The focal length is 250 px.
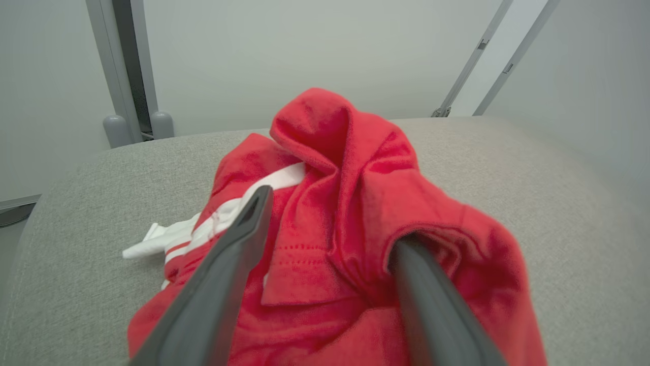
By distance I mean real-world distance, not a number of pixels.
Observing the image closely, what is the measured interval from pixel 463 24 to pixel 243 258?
3.290 ft

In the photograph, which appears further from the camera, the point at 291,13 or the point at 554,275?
the point at 291,13

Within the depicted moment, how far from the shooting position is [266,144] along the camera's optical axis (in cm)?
14.6

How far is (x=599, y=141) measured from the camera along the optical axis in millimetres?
655

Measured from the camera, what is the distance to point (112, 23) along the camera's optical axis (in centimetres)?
38.2

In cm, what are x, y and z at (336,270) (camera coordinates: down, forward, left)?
(3.4, 9.4, -0.5)

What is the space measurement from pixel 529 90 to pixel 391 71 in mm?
470

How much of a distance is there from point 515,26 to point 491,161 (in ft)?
2.234

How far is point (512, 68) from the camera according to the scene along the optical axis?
0.826 metres

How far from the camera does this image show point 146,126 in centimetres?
52.4

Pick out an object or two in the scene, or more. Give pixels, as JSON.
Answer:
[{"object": "clothing", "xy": [346, 153]}]

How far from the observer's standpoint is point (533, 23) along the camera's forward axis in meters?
0.736

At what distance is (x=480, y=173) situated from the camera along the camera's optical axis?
373 mm

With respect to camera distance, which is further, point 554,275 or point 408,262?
point 554,275

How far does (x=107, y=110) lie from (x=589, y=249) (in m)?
0.817

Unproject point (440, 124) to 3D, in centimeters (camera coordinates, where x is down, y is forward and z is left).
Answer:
(-12.0, 52.0, -24.6)

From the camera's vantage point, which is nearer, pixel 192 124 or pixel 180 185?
pixel 180 185

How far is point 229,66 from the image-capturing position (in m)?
0.527
